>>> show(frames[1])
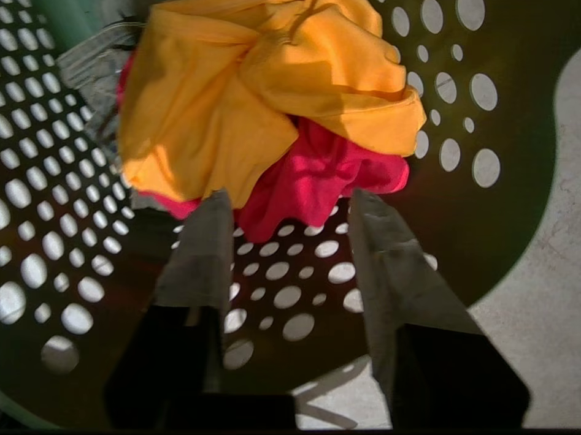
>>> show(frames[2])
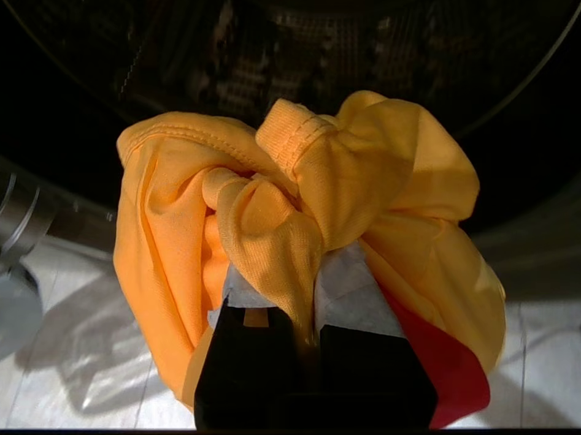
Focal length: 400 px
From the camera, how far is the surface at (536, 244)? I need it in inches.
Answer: 13
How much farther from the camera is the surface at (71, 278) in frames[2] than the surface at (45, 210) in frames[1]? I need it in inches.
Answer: 27
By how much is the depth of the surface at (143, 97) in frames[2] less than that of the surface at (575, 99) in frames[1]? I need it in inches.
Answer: 4
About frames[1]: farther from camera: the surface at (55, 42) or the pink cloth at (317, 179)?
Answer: surface at (55, 42)
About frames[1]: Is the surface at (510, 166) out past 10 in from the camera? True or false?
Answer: false
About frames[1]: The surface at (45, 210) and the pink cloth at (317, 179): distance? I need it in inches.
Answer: 8
